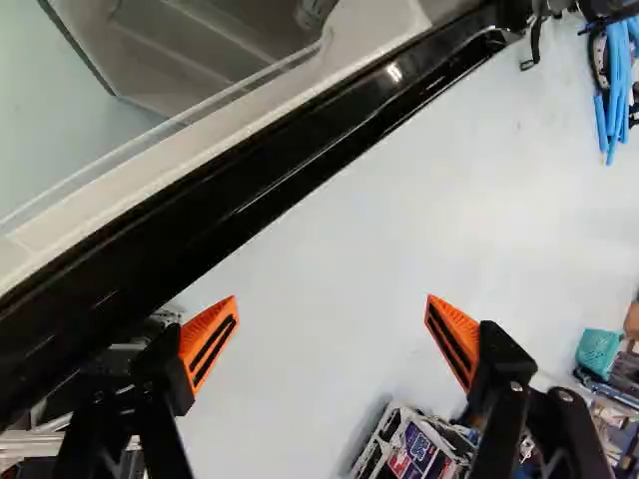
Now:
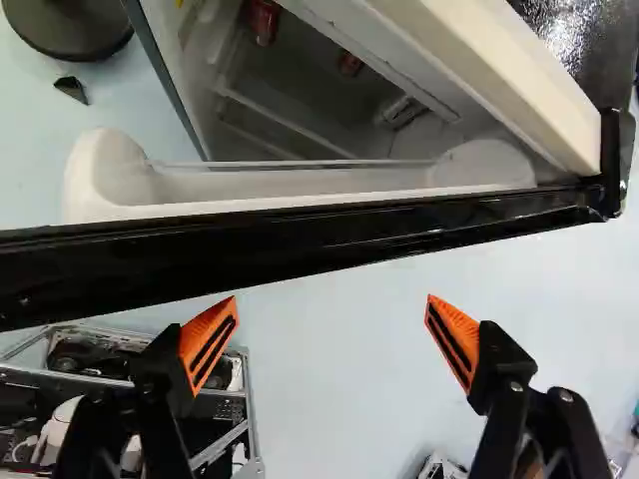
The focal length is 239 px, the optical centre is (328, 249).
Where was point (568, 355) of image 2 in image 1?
[517, 305]
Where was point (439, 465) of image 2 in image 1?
[397, 411]
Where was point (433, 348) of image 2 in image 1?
[390, 301]
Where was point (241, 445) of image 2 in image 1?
hidden
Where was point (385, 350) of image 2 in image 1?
[342, 305]
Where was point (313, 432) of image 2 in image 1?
[270, 390]
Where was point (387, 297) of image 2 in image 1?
[342, 251]
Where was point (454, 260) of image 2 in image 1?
[410, 213]
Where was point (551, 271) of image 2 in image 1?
[502, 225]
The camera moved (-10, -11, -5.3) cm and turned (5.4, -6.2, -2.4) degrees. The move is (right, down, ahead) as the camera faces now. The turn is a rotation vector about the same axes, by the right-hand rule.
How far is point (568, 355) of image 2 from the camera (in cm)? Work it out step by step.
In image 1: (517, 305)
Lens distortion: too large to triangulate
Depth by eye ≈ 174.9 cm
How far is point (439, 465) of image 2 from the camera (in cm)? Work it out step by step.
In image 1: (397, 411)
Lens distortion: small
With the camera's turn undone = (397, 411) rotated by (-5.4, 6.2, 2.4) degrees = (424, 457)
Parallax in x = 424 - 439 = -15 px
Pixels from centre = 424 - 328 = 96 px
Depth = (focal length * move right - pixels from centre * move ahead) / parallax = (239 * (-10) - 96 * (-5.3)) / (-15) = (-2390 - (-508.8)) / (-15) = -1881.2 / (-15) = 125.4 cm
